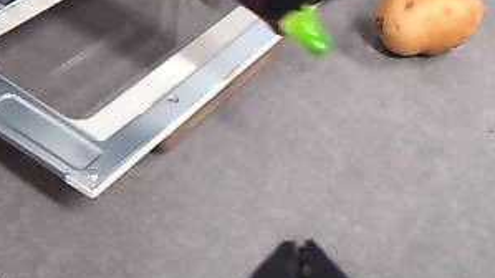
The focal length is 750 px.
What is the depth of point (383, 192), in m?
0.513
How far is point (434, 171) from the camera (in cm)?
53.9
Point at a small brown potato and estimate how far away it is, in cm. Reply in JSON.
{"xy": [426, 15], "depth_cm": 58.8}
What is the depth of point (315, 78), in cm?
57.7
